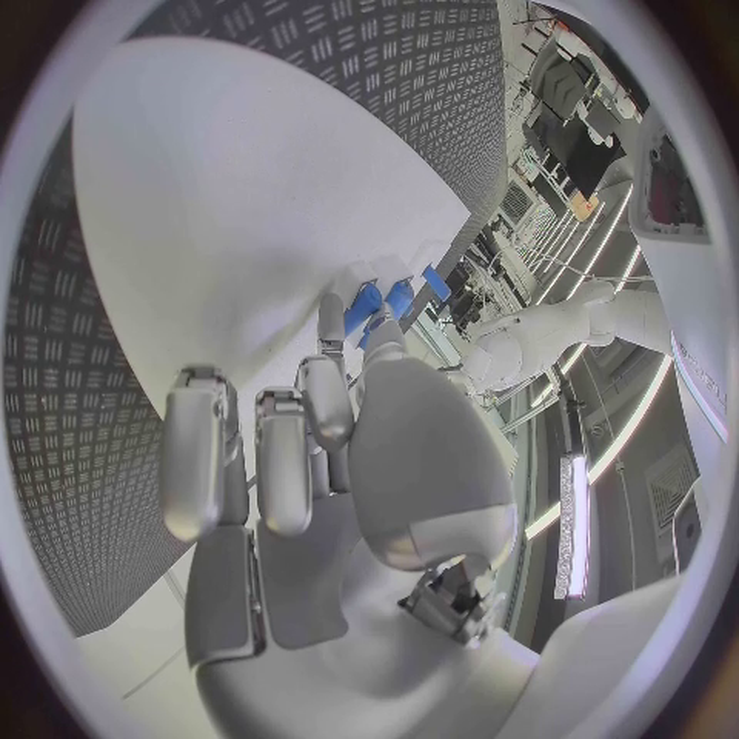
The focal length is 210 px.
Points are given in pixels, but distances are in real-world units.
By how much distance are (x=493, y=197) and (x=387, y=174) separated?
16.64 inches

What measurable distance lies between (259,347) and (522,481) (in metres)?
2.713

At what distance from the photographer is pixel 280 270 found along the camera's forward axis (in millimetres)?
79

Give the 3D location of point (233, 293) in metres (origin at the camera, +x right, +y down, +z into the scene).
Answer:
(-0.048, -0.022, 0.067)

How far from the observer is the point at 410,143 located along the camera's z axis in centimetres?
8.1

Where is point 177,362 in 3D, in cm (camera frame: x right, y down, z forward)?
(-7.2, -0.2, 6.2)

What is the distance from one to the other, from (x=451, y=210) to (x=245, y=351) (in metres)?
0.226

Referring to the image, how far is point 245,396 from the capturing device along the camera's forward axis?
12.4 cm

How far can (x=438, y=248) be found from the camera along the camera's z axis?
245 millimetres

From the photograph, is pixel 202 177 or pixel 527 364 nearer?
pixel 202 177

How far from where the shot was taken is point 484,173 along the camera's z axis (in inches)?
7.54

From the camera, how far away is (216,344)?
0.075m

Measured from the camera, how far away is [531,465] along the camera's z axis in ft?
5.815

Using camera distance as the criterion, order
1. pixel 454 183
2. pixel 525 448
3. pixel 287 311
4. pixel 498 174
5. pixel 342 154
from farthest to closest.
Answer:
pixel 525 448, pixel 498 174, pixel 454 183, pixel 287 311, pixel 342 154

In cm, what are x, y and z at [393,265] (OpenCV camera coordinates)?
(2.4, -6.4, 15.5)

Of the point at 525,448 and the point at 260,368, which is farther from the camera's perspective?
the point at 525,448

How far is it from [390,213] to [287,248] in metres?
0.070

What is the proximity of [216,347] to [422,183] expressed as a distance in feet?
0.466

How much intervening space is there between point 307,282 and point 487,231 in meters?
0.766

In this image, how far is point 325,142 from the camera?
5.2 centimetres

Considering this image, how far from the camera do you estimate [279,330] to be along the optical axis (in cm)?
10.8

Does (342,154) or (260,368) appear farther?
(260,368)

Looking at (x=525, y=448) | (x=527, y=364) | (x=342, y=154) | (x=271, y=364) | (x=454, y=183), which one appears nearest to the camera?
(x=342, y=154)
